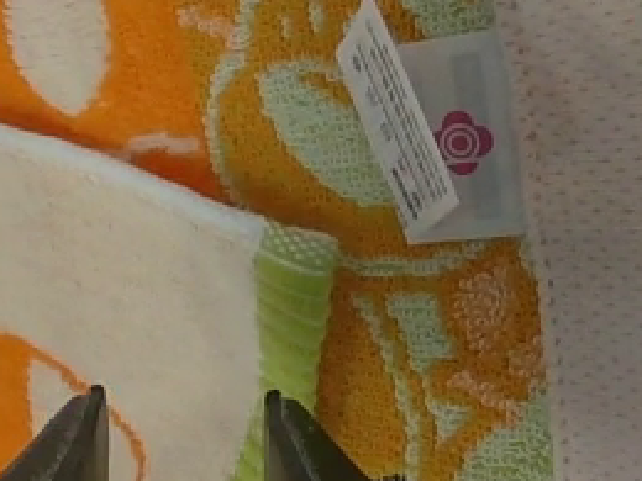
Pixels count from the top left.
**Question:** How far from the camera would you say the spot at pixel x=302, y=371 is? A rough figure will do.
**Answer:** 17 cm

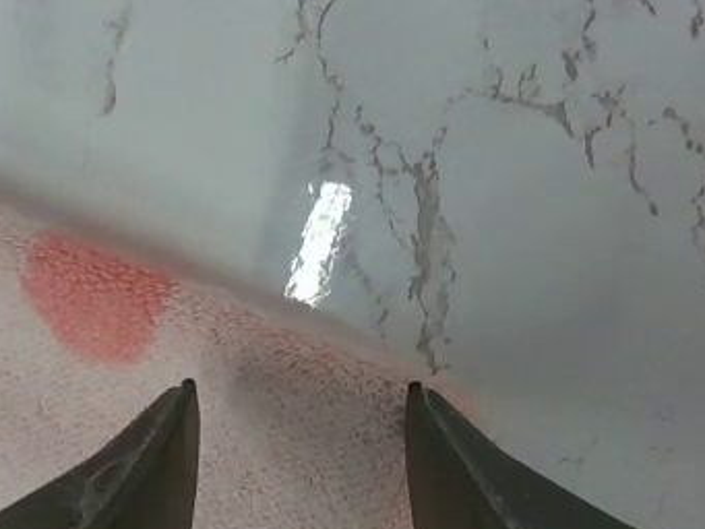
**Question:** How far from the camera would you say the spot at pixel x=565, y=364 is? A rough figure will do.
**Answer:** 15 cm

